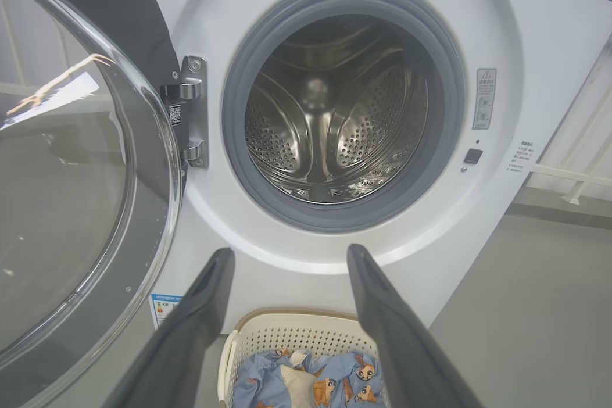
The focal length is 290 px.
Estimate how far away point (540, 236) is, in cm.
115.8
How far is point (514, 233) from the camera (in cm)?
115.0
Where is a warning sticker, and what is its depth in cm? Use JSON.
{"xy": [486, 73], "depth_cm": 35.6}
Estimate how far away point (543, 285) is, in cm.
89.1
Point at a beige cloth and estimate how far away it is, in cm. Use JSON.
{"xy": [300, 379], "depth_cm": 49.8}
